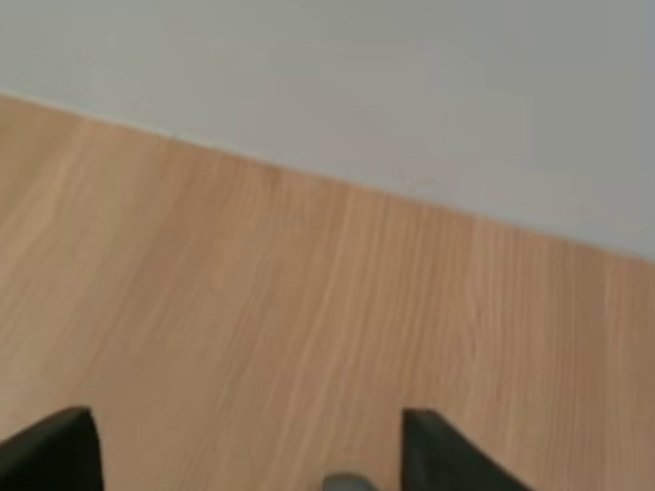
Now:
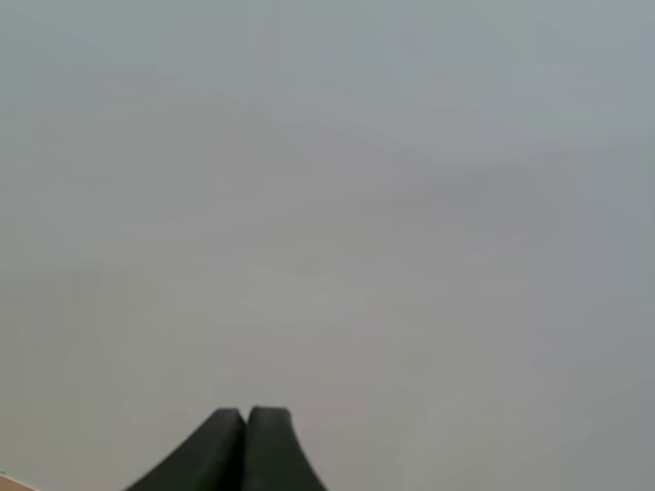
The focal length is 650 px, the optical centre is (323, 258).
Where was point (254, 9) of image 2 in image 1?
out of view
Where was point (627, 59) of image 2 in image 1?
out of view
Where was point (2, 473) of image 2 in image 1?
[174, 133]
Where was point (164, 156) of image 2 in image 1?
out of view
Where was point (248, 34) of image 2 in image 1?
out of view
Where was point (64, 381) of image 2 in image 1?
out of view
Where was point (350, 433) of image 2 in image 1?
out of view
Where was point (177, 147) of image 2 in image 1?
out of view
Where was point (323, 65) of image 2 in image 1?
out of view
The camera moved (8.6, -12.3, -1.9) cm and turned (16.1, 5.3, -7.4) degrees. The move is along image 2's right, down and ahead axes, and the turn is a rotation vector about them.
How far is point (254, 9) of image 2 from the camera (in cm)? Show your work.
Match in image 1: out of view, so can't triangulate
Depth by eye ≈ 20.4 cm
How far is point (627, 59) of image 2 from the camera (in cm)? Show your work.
Match in image 1: out of view, so can't triangulate
Depth by eye ≈ 18.4 cm
